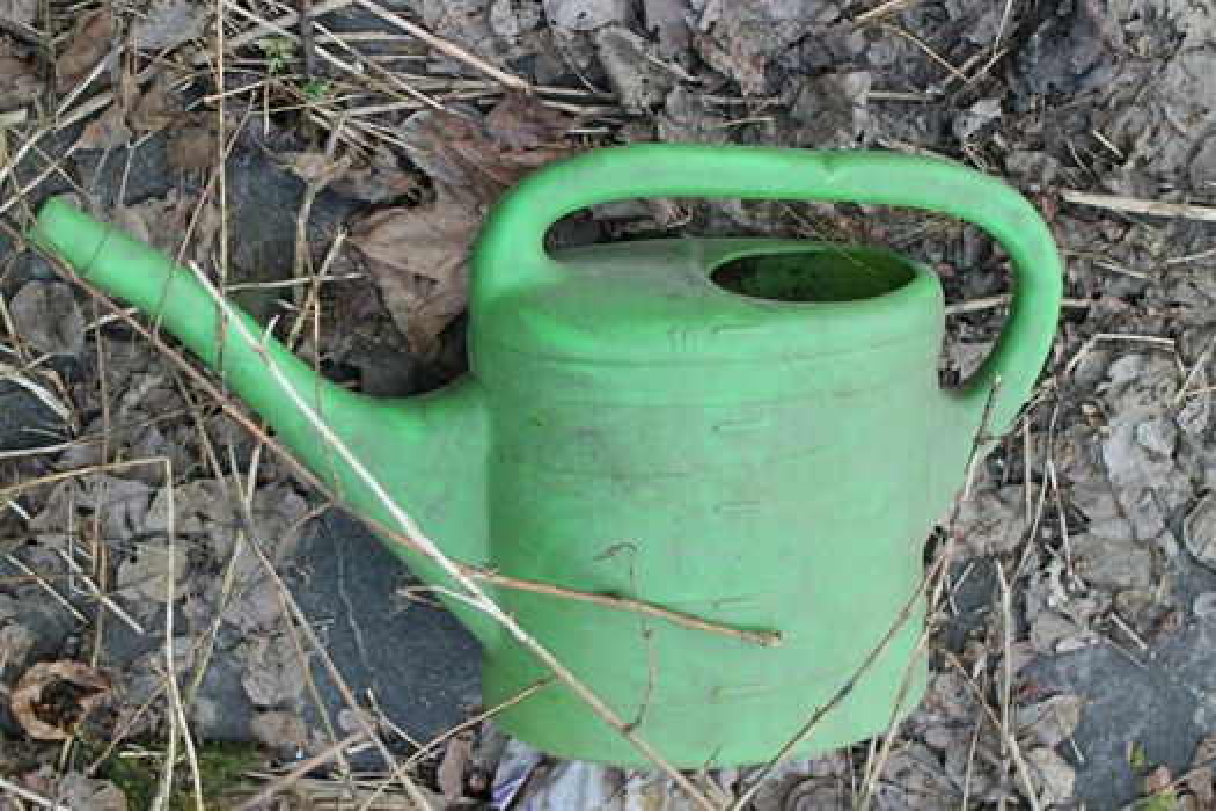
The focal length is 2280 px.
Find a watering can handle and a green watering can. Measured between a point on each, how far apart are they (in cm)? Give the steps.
Watering can handle: pixel (793, 181), depth ≈ 134.4 cm
Green watering can: pixel (670, 443), depth ≈ 133.0 cm
Offset in the image plane ≈ 17.0 cm
Depth offset = 134.4 - 133.0 = 1.4 cm
Distance = √(offset in the image plane² + depth offset²) = √(17.0² + 1.4²) = 17.1 cm
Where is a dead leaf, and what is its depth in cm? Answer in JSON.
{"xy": [452, 218], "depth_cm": 150.2}
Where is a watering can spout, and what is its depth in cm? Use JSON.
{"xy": [292, 390], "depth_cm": 132.8}
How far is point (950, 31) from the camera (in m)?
1.532
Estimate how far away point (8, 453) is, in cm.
152.6
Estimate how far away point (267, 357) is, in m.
1.315
